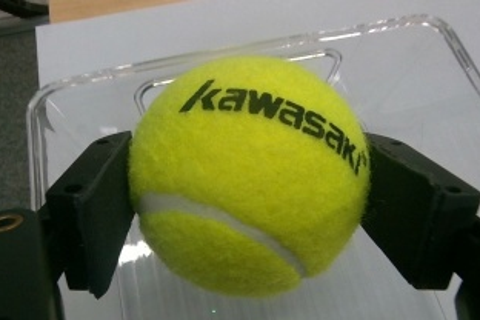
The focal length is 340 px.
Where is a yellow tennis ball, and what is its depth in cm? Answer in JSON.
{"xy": [250, 174], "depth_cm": 7.6}
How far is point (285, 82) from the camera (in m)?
0.084
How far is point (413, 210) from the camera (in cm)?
8.2
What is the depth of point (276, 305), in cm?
15.6
